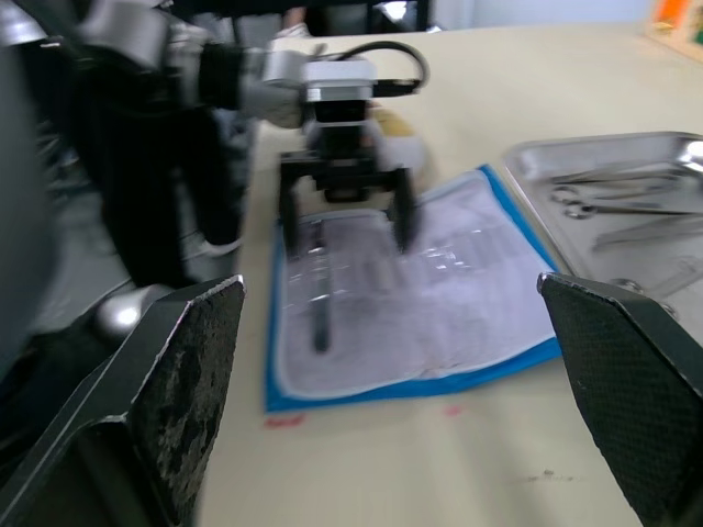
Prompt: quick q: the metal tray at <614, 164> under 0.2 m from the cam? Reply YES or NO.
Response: NO

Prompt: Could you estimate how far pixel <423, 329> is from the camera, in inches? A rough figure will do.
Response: roughly 10 in

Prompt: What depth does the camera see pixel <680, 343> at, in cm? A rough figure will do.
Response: roughly 6 cm

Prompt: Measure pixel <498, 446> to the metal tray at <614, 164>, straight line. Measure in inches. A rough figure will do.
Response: roughly 12 in

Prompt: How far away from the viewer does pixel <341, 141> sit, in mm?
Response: roughly 328 mm

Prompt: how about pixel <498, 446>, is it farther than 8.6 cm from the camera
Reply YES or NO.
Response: YES

